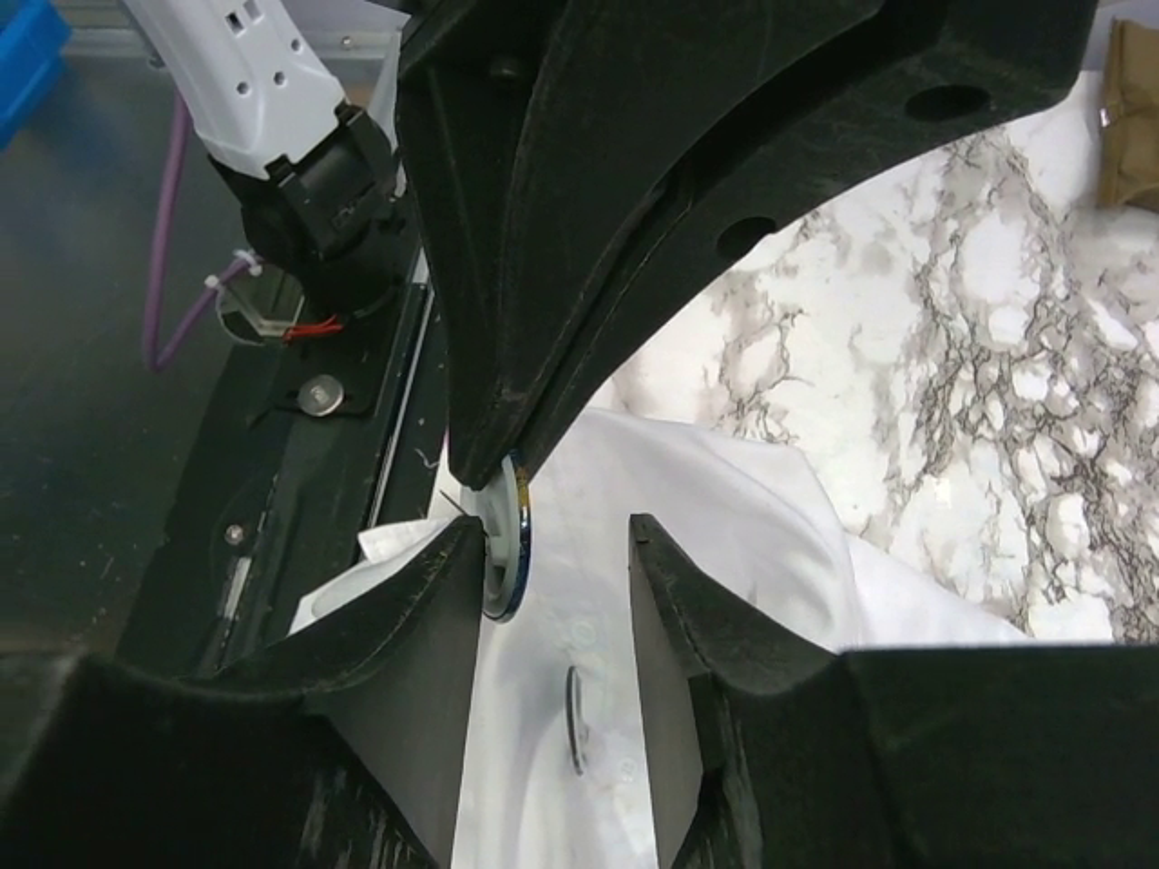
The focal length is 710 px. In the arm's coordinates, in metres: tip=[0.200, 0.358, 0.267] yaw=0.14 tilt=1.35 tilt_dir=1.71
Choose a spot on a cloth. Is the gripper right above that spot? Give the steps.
Cloth: pixel (747, 507)
Spot straight below the gripper: (584, 662)
Gap right in the picture ≈ 0.067 m
Gap up in the picture ≈ 0.056 m
Picture right, in the arm's axes = (cos(yaw), sin(yaw)) = (cos(0.14), sin(0.14)) = (0.990, 0.140)
Picture up, in the arm's axes = (-sin(yaw), cos(yaw)) = (-0.140, 0.990)
Move = gap right * picture right + gap up * picture up = 0.067 * (0.990, 0.140) + 0.056 * (-0.140, 0.990) = (0.058, 0.065) m
Target = tip + move = (0.200, 0.358) + (0.058, 0.065) = (0.258, 0.423) m
Distance to move = sqrt(0.058^2 + 0.065^2) = 0.087 m
Lined up (within 0.02 m)? 0.087 >= 0.02, so no
